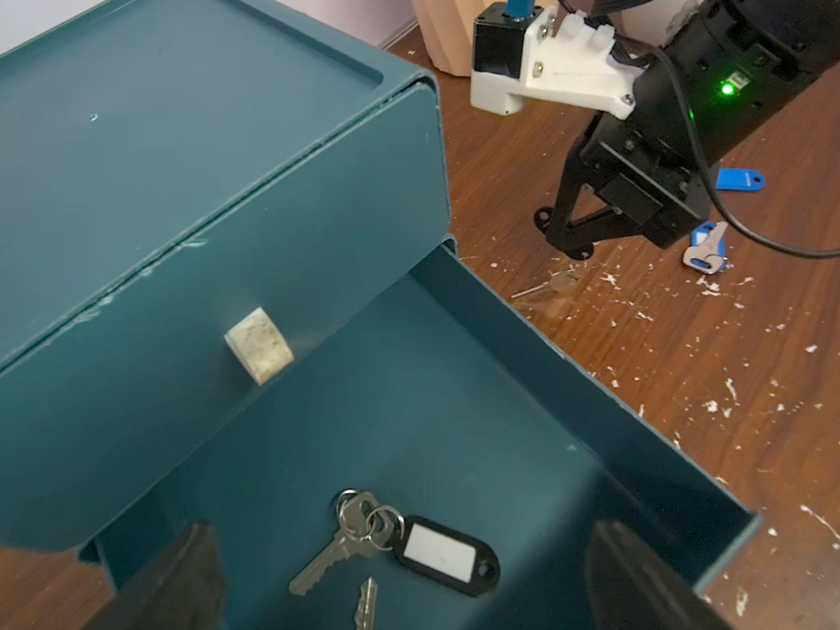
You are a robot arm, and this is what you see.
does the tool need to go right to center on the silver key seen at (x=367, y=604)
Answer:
nope
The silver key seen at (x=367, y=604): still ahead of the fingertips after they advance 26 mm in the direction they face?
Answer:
yep
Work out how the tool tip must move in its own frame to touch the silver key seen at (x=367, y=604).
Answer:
14 mm to the left, then 118 mm down, then 51 mm forward
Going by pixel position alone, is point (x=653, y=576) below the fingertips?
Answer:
yep
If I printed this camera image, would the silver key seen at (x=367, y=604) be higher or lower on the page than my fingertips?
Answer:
lower
